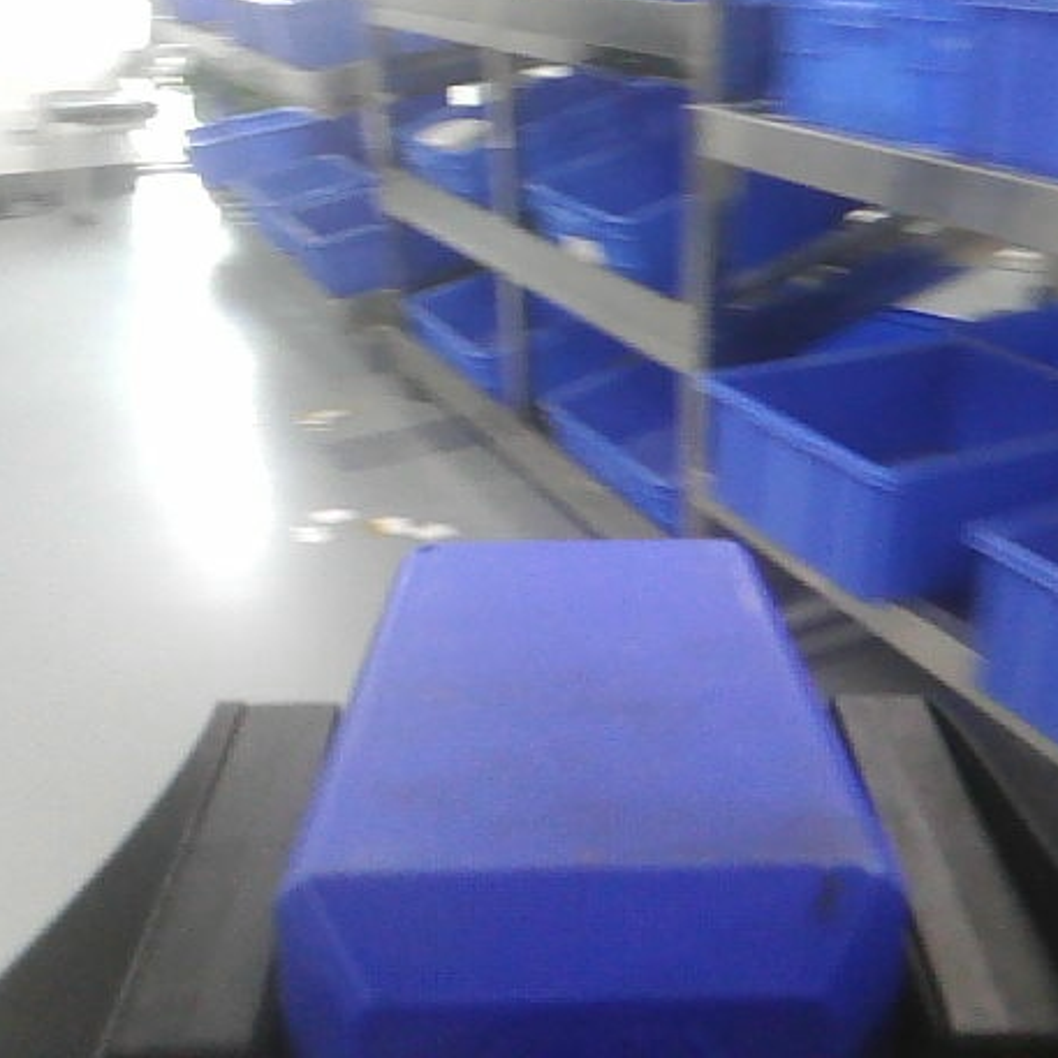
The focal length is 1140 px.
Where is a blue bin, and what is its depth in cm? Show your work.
Location: (593, 836)
Endpoints: (313, 798), (867, 798)
Span in the image = 867 - 313 = 554 px
Physical span ≈ 4.3 cm
Depth = focal length × physical span / span in the image = 1140 × 4.3 / 554 = 8.8 cm
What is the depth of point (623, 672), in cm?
10.7
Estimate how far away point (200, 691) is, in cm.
201.1
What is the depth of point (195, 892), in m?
0.092
